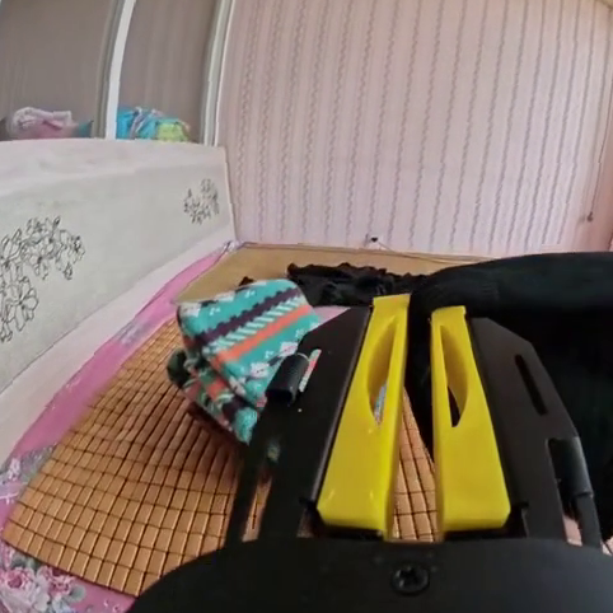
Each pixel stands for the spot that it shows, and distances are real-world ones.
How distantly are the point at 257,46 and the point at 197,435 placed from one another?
7.650 feet

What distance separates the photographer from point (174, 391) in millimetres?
956

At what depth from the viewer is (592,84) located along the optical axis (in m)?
1.782

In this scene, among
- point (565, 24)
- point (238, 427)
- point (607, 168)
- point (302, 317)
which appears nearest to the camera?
point (238, 427)

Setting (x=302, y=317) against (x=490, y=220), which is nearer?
(x=302, y=317)

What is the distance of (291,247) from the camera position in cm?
241.1

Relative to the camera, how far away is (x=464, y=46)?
6.163 feet

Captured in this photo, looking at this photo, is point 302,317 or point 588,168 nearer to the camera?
point 302,317

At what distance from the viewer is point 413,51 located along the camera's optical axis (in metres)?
1.951

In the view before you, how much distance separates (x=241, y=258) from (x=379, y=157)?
3.699 ft

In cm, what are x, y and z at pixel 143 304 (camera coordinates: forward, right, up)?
(142.0, -66.6, 0.5)

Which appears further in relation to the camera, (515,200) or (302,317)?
(515,200)

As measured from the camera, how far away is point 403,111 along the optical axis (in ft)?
6.961

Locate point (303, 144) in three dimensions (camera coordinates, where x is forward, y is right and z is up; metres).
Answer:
(2.278, -0.067, 1.066)

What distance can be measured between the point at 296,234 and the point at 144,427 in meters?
1.892

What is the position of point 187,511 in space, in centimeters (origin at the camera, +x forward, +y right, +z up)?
(61.1, -24.5, -37.2)

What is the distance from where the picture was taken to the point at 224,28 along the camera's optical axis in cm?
198.9

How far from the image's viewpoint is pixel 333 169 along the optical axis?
91.53 inches

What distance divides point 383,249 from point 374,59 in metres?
1.315

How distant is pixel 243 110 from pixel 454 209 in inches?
63.90

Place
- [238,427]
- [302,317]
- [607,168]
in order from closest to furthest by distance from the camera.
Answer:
[238,427], [302,317], [607,168]

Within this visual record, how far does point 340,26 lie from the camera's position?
194.1 cm

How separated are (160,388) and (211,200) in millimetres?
1429
